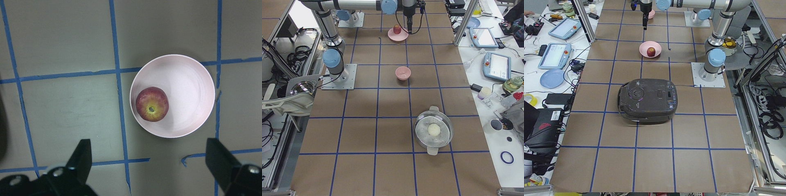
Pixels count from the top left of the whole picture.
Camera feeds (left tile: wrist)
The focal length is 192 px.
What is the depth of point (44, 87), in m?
0.457
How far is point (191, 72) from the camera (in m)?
0.447
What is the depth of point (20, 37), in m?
0.431
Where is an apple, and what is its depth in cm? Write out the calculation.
Pixel: (152, 104)
Edge pixels: (144, 89), (160, 120)
Size in pixels = √((160 − 144)² + (120 − 89)²) = 35 px
Physical size ≈ 7.3 cm
Depth = focal length × physical size ÷ size in pixels = 192 × 7.3 ÷ 35 = 40.0 cm
